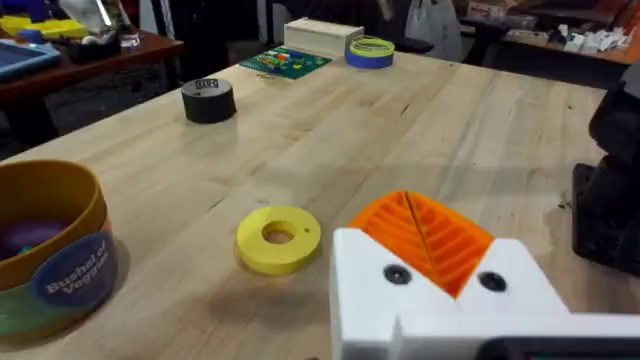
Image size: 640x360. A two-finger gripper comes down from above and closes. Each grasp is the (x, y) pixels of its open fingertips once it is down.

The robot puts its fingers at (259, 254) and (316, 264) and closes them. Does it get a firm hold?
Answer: No

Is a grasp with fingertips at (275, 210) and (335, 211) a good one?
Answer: No

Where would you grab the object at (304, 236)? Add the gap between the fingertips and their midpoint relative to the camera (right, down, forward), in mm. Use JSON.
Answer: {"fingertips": [[272, 240], [338, 240]], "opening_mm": 71, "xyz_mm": [-13, 62, 393]}

